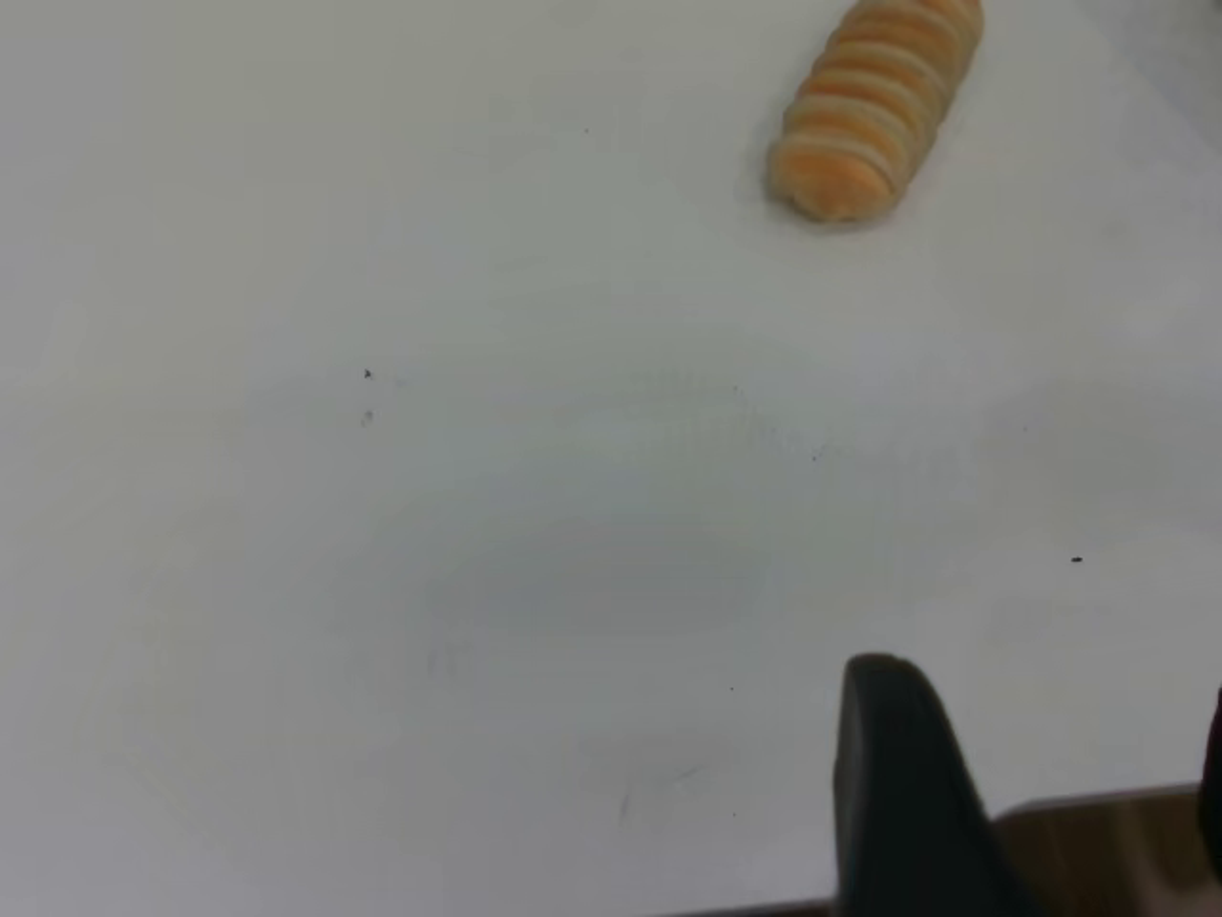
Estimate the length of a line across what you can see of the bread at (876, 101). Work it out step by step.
Actual size ≈ 6.4 cm
Edge pixels: (812, 69), (938, 132)
Size in pixels = sqrt((938 - 812)^2 + (132 - 69)^2) = 141 px
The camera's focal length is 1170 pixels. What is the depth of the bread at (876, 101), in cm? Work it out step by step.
Distance = focal length * actual size / size in pixels = 1170 * 6.4 / 141 = 53.1 cm
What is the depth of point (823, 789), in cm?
41.4
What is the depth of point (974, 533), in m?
0.460
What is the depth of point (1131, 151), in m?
0.549
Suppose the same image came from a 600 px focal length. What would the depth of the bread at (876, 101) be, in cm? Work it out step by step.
Distance = focal length * actual size / size in pixels = 600 * 6.4 / 141 = 27.2 cm
